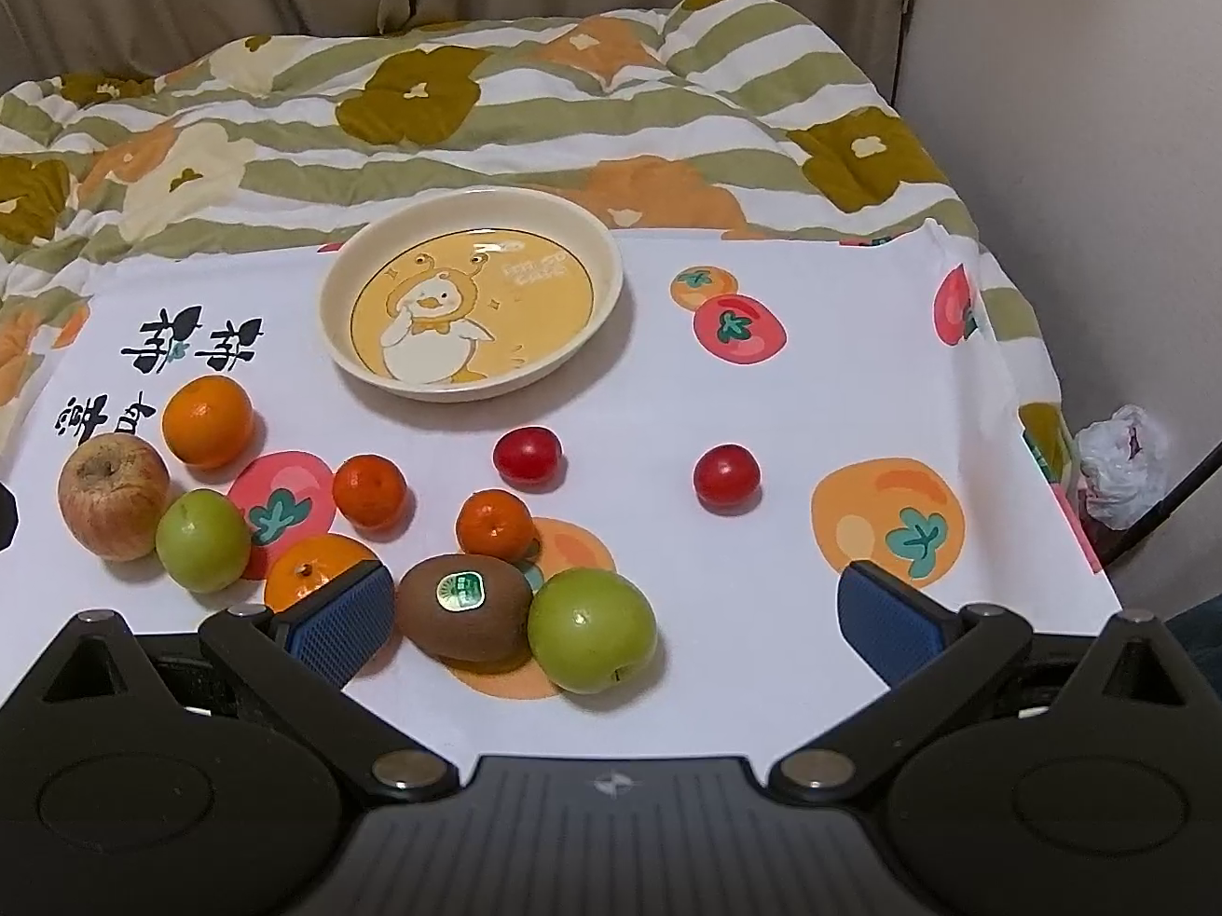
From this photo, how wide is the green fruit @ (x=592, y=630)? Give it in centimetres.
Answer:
5.2cm
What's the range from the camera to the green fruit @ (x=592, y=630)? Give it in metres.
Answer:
0.270m
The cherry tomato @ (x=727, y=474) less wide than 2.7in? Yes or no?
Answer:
yes
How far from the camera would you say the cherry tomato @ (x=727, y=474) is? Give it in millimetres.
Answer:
343mm
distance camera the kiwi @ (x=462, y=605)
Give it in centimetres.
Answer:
28.3cm
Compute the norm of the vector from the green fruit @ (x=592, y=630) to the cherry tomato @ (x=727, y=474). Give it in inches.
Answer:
4.4in
